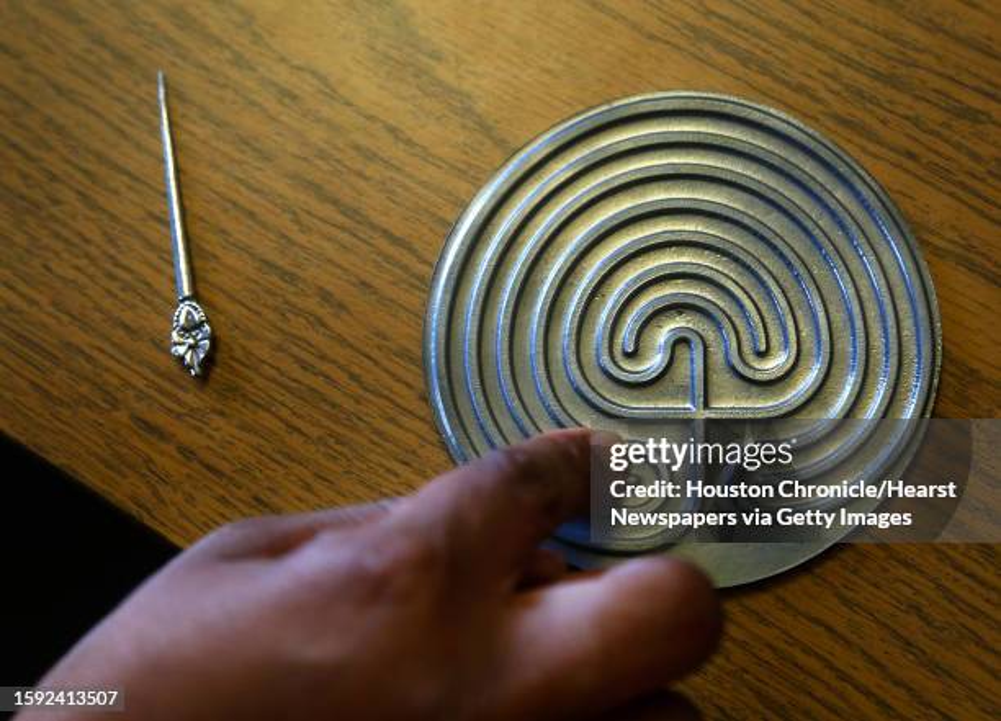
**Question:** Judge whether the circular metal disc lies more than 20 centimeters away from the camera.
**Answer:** Yes.

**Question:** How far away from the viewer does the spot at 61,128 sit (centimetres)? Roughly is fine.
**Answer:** 37 centimeters.

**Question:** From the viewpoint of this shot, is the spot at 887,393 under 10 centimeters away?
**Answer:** No.

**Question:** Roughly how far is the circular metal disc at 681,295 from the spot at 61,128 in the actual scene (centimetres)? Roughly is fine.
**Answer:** 16 centimeters.

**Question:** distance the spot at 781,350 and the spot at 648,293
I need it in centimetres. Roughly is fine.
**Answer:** 3 centimeters.

